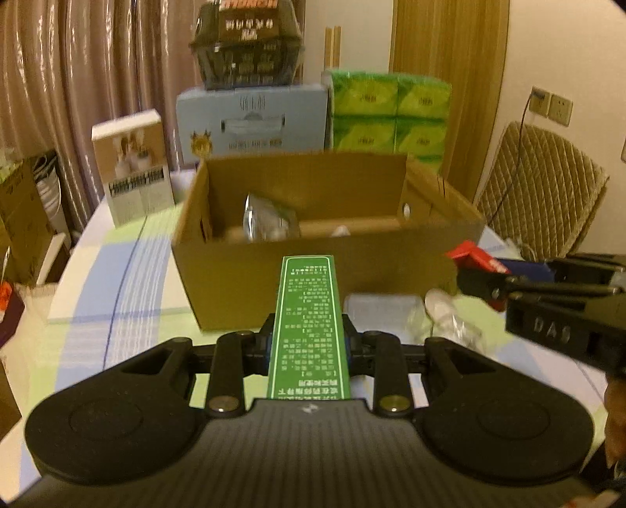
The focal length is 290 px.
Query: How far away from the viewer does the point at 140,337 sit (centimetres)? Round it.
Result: 30 cm
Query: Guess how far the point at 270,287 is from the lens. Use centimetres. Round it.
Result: 28 cm
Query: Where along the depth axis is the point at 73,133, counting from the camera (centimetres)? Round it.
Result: 104 cm
